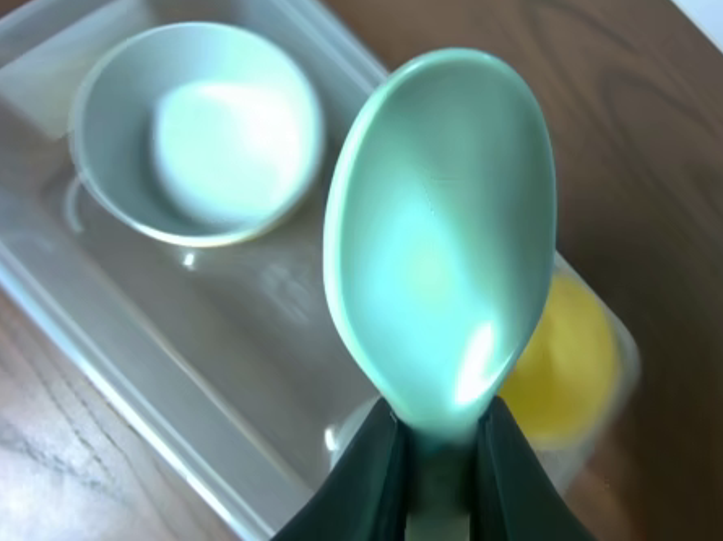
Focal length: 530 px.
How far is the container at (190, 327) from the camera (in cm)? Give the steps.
True span ≈ 23.9 cm
Opposite edges: (56, 342), (364, 48)
Span in pixels = sqrt((364 - 56)^2 + (342 - 48)^2) = 426 px
Distance = focal length * true span / span in pixels = 530 * 23.9 / 426 = 29.7 cm
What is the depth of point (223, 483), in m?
0.298
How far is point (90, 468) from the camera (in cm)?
28.6
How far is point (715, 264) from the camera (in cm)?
39.8
